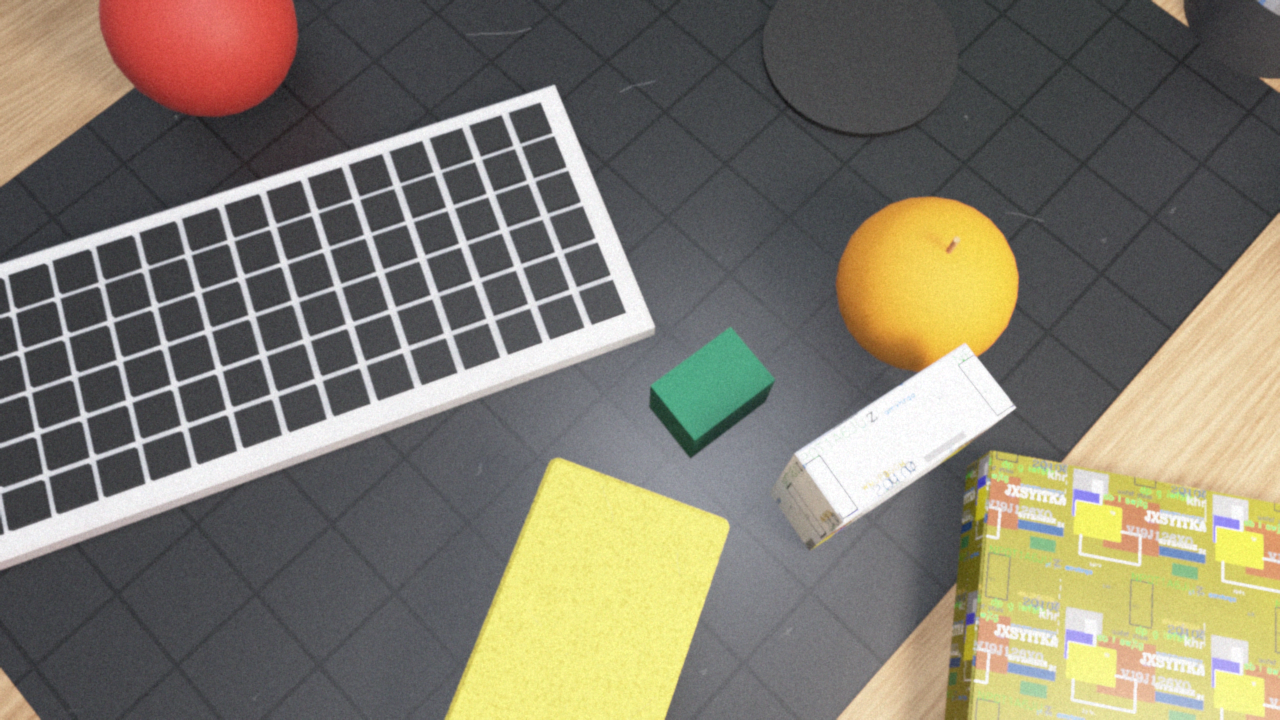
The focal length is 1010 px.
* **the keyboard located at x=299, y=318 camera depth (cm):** 43
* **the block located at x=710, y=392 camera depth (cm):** 41
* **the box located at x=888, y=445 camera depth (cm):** 36
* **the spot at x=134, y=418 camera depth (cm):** 42
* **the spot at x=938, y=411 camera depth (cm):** 36
